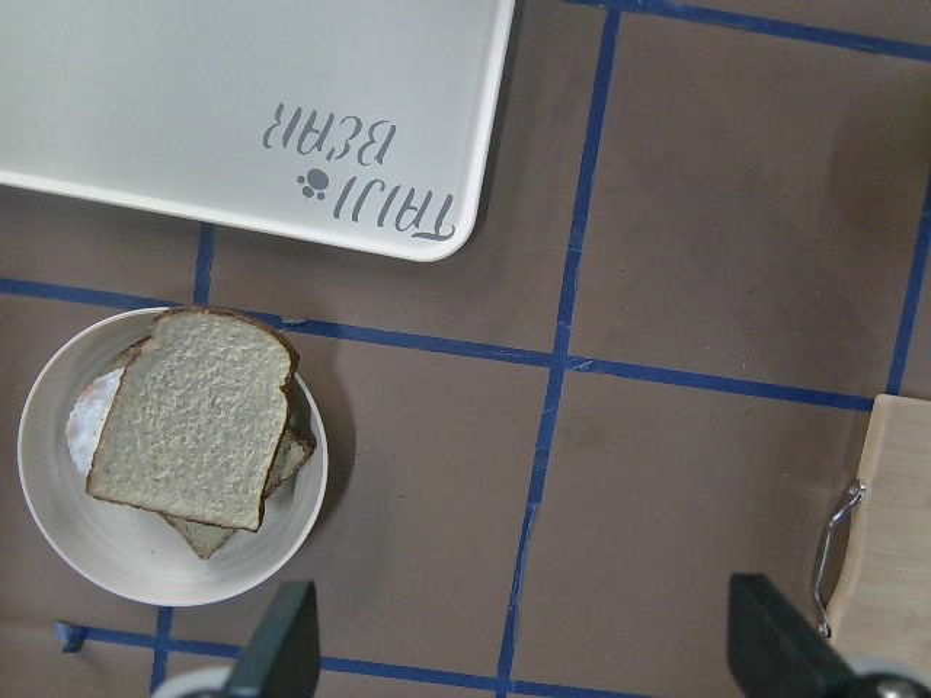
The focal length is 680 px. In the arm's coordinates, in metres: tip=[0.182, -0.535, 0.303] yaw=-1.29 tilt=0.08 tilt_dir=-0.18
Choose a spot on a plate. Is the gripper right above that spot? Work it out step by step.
Plate: at (121, 546)
Spot straight below the gripper: (473, 414)
Gap right in the image ≈ -0.243 m
Gap up in the image ≈ -0.085 m
Image right, in the arm's axes = (cos(yaw), sin(yaw)) = (cos(-1.29), sin(-1.29)) = (0.277, -0.961)
Image up, in the arm's axes = (-sin(yaw), cos(yaw)) = (0.961, 0.277)
Move = gap right * image right + gap up * image up = -0.243 * (0.277, -0.961) + (-0.085) * (0.961, 0.277) = (-0.149, 0.210) m
Goal = tip + move = (0.182, -0.535) + (-0.149, 0.210) = (0.033, -0.325) m
Length of the move = sqrt((-0.149)^2 + 0.210^2) = 0.257 m
Lined up (within 0.02 m)? 0.257 >= 0.02, so no
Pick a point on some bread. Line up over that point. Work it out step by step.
Bread: at (195, 422)
Spot straight below the gripper: (473, 414)
Gap right in the image ≈ -0.174 m
Gap up in the image ≈ 0.004 m
Image right, in the arm's axes = (cos(yaw), sin(yaw)) = (cos(-1.29), sin(-1.29)) = (0.277, -0.961)
Image up, in the arm's axes = (-sin(yaw), cos(yaw)) = (0.961, 0.277)
Move = gap right * image right + gap up * image up = -0.174 * (0.277, -0.961) + 0.004 * (0.961, 0.277) = (-0.044, 0.168) m
Goal = tip + move = (0.182, -0.535) + (-0.044, 0.168) = (0.138, -0.367) m
Length of the move = sqrt((-0.044)^2 + 0.168^2) = 0.174 m
Lined up before the move (within 0.02 m)? 0.174 >= 0.02, so no
